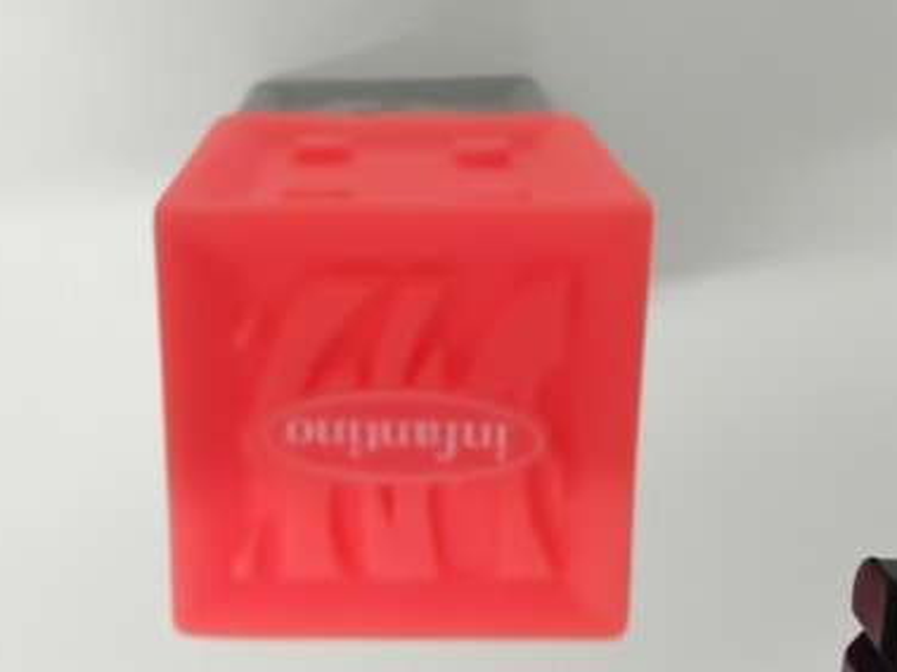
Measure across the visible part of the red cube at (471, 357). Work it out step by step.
Actual span: about 5.3 cm
Edges: (164, 357), (640, 357)
Span in the image = 640 - 164 = 476 px
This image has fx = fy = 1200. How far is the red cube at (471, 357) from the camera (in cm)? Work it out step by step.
Distance from the camera = focal length * actual span / span in the image = 1200 * 5.3 / 476 = 13.4 cm
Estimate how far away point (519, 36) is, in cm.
22.8
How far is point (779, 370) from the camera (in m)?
0.246
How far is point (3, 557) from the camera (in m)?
0.263
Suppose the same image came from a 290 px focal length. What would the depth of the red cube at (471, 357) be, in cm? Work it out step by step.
Distance from the camera = focal length * actual span / span in the image = 290 * 5.3 / 476 = 3.2 cm
